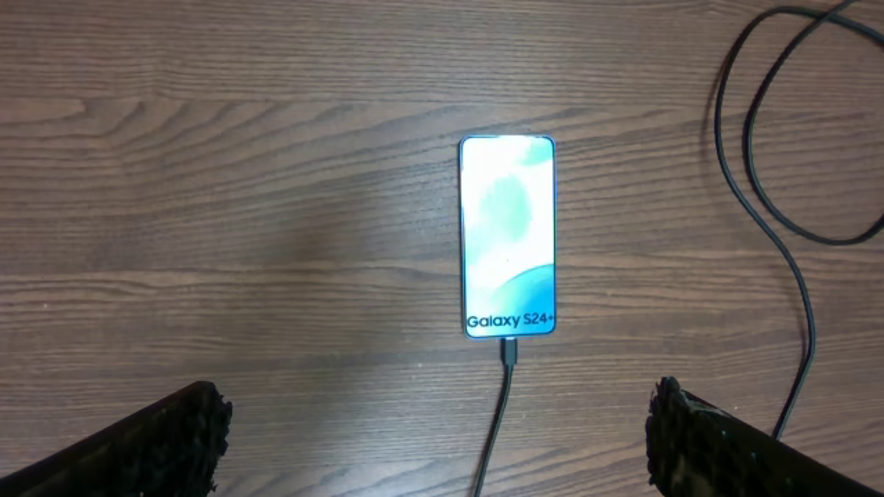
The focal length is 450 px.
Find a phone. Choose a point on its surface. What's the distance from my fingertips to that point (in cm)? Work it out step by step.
Where the fingertips would meet: at (439, 408), depth ≈ 9.5 cm
Phone: at (507, 163), depth ≈ 34.6 cm
Ahead = object depth - fingertip depth = 34.6 - 9.5 = 25.1 cm
Right of the fingertips ≈ 5.0 cm
Down from the fingertips ≈ -10.0 cm
Total distance = √(ahead² + right² + down²) = √(25.1² + 5.0² + (-10.0)²) = 27.5 cm
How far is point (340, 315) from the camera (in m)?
0.347
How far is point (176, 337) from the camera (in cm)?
33.2
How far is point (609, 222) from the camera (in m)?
0.371
